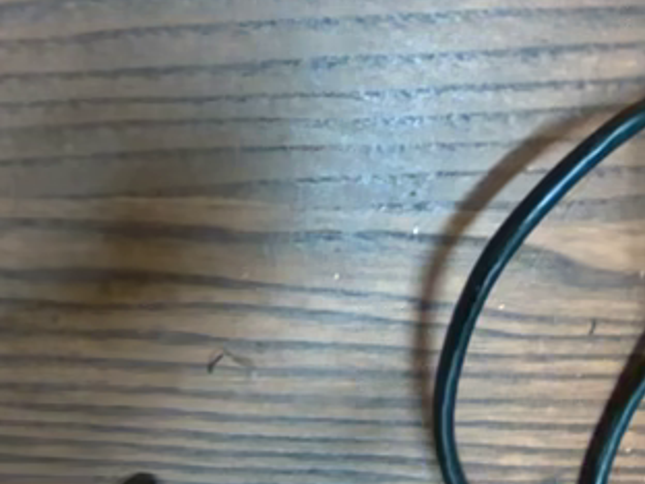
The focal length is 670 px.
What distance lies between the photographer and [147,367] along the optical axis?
139 mm

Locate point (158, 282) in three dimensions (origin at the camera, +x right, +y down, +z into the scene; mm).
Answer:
(-33, 8, 138)

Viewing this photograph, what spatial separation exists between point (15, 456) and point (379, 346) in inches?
3.07

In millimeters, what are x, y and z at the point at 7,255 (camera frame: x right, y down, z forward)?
(-62, 3, 135)

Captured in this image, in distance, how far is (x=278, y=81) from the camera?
0.455 feet

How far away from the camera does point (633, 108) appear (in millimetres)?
147

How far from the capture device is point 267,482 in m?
0.14

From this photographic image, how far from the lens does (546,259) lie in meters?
0.15

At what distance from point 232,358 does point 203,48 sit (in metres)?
0.06

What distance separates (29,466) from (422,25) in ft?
0.40

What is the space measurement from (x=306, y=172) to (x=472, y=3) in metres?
0.05

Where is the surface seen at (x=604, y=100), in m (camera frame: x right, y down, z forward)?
(0.063, -0.031, 0.147)

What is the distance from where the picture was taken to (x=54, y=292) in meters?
0.14

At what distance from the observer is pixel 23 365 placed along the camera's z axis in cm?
13.7

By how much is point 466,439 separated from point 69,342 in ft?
0.29

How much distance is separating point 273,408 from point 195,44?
76 millimetres

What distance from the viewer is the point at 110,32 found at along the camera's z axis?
13.5 centimetres

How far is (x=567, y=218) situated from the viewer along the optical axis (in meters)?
0.15
